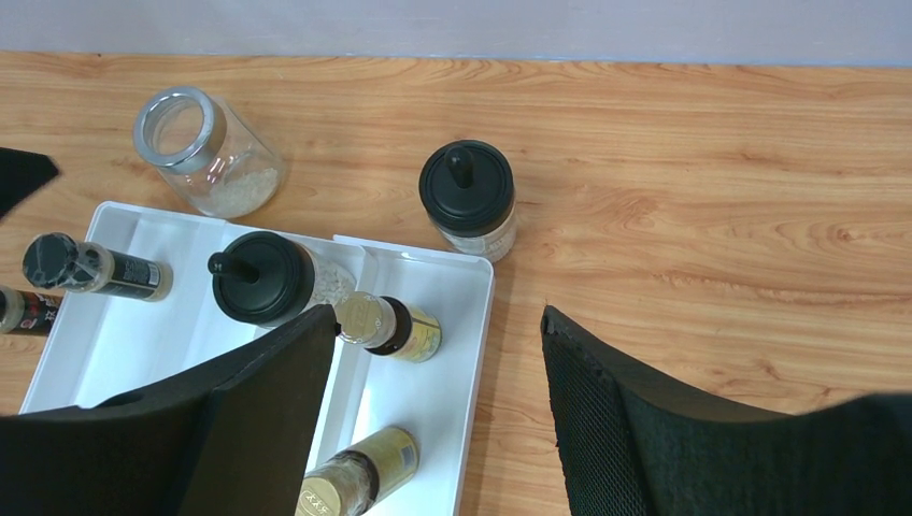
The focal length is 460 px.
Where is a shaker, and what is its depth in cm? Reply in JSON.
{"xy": [213, 160], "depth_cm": 35.8}
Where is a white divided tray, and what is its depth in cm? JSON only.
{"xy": [122, 341], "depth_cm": 42.7}
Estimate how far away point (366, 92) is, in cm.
45.6
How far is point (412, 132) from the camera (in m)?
0.438
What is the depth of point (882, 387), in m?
0.332
